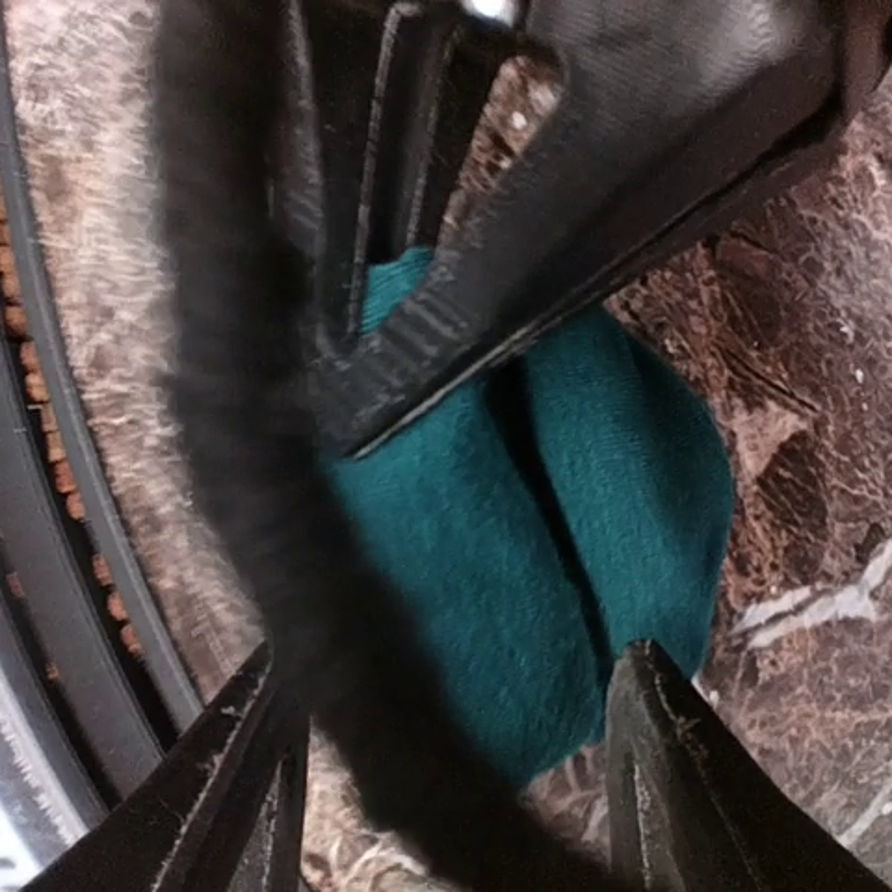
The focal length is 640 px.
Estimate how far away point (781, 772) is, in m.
0.112
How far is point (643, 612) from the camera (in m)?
0.105
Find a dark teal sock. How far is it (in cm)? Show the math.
Pixel: (445, 510)
Endpoints: (422, 628), (722, 445)
Apparent size = √((722 − 422)² + (628 − 445)²) = 351 px
Real size ≈ 6.3 cm
Depth = focal length × real size ÷ apparent size = 640 × 6.3 ÷ 351 = 11.5 cm
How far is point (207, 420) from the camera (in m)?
0.119
